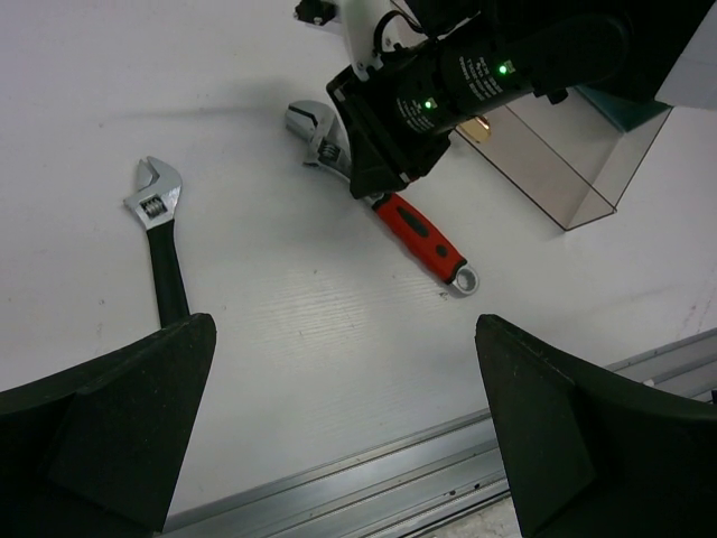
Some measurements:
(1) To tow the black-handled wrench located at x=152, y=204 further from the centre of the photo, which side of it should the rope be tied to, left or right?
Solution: Left.
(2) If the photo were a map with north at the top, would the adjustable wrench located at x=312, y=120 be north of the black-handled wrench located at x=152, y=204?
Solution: Yes.
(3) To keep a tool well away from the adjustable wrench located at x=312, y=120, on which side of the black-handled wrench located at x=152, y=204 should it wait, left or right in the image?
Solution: Left.
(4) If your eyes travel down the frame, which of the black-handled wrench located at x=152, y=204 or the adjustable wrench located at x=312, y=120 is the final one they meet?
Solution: The black-handled wrench.
